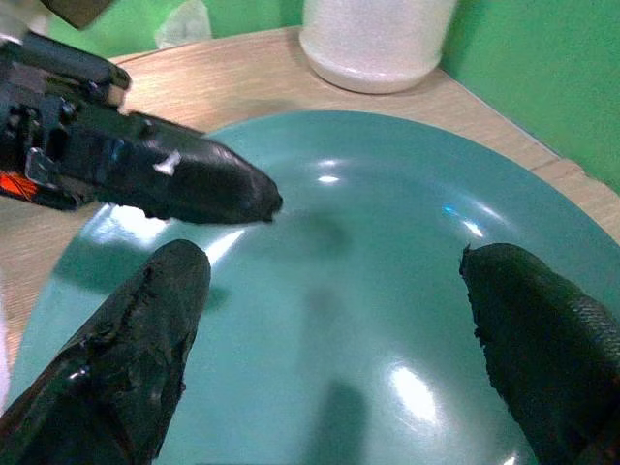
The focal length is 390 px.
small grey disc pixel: no small grey disc in this image
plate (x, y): (368, 291)
